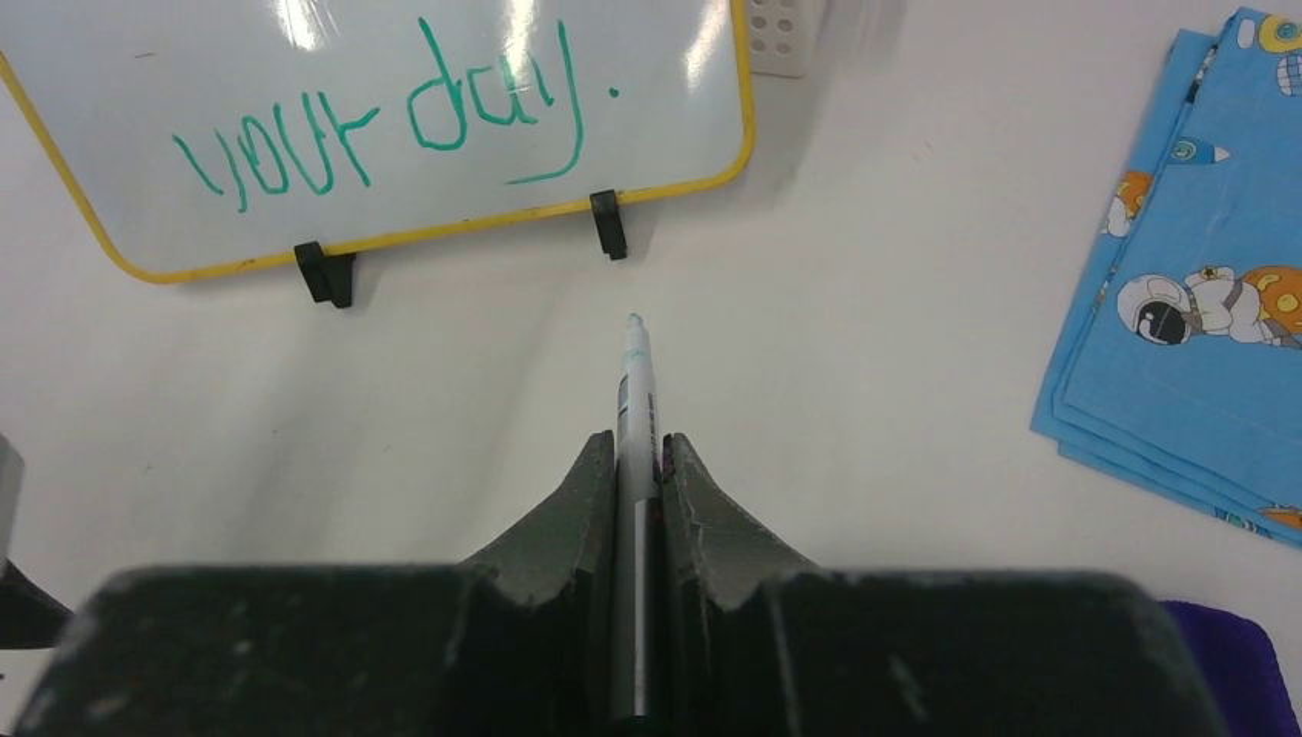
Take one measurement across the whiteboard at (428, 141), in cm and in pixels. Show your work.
Actual span ≈ 35.0 cm
Opposite edges: (42, 141), (751, 141)
Span in the image = 751 − 42 = 709 px
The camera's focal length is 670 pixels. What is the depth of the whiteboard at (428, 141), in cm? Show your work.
Distance = focal length × actual span ÷ span in the image = 670 × 35.0 ÷ 709 = 33.1 cm
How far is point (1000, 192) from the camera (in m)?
0.353
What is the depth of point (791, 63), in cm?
39.0
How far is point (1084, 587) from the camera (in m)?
0.033
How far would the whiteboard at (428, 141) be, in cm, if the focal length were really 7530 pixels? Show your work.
Distance = focal length × actual span ÷ span in the image = 7530 × 35.0 ÷ 709 = 371.7 cm
